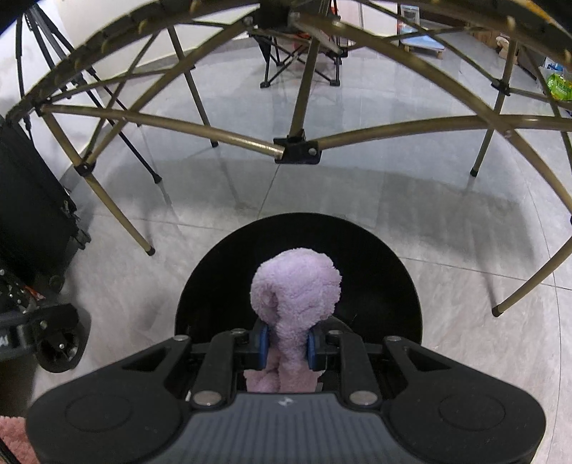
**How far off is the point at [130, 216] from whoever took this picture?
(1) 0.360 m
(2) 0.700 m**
(2) 0.700 m

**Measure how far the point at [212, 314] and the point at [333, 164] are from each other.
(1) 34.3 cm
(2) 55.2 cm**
(2) 55.2 cm

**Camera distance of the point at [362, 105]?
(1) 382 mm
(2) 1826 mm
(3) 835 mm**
(3) 835 mm

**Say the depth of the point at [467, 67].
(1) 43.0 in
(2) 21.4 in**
(1) 43.0 in

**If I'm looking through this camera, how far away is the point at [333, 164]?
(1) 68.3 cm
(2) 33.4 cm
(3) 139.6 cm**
(1) 68.3 cm

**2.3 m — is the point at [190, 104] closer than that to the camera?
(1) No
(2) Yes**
(2) Yes

